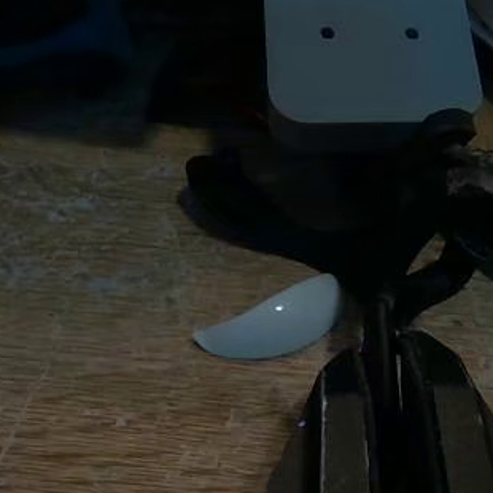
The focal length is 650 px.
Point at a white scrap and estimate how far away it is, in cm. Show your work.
Position in the image: (271, 325)
Opposite edges: (217, 355), (340, 296)
Size in the image = √((340 − 217)² + (355 − 296)²) = 136 px
True size ≈ 2.8 cm
Depth = focal length × true size ÷ size in the image = 650 × 2.8 ÷ 136 = 13.4 cm
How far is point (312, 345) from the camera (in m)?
0.14
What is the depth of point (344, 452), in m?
0.08
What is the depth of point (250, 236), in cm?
15.3
